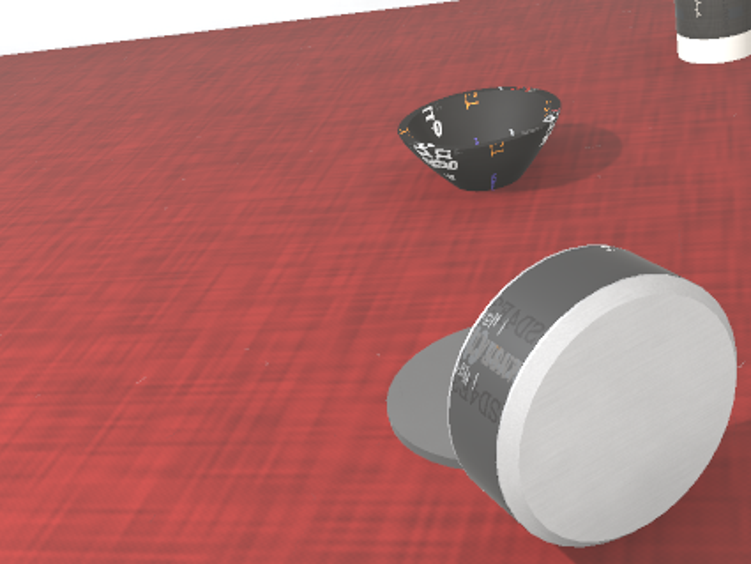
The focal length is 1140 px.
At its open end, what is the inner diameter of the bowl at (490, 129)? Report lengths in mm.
74
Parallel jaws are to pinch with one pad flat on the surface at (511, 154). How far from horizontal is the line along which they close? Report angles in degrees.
33
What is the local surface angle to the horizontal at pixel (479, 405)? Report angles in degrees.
67
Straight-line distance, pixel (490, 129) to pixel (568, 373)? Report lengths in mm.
332
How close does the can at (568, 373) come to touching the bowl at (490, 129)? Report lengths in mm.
206
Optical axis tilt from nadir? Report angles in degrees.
63
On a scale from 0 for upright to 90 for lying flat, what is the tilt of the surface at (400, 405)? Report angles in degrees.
90
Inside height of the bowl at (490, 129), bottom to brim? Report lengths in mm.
31
